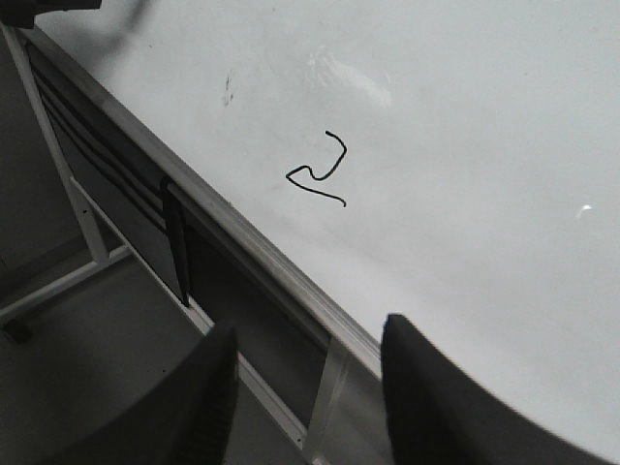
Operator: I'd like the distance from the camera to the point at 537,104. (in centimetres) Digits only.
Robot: 26.9
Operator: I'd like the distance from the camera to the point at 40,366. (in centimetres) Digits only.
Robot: 116.8
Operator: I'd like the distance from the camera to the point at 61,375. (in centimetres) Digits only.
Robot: 115.8
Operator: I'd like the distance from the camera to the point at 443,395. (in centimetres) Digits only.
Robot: 7.9
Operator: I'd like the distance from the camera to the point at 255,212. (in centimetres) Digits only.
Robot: 39.0
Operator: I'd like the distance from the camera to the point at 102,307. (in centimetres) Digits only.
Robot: 127.2
